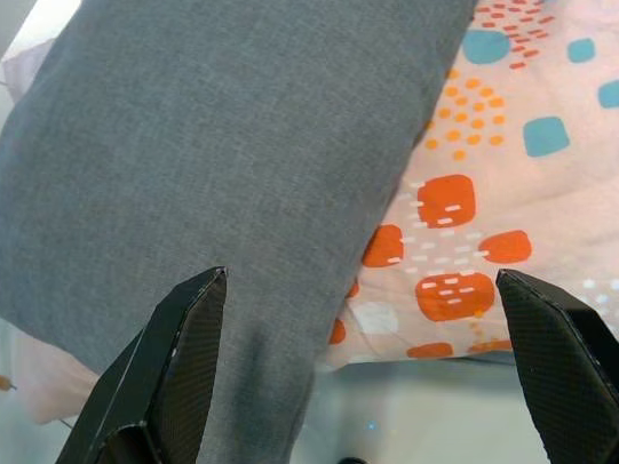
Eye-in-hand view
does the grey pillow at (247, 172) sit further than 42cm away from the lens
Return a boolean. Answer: False
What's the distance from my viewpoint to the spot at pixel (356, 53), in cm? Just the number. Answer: 19.4
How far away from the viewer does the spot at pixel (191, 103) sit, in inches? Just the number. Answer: 7.7
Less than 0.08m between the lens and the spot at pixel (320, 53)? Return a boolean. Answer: False
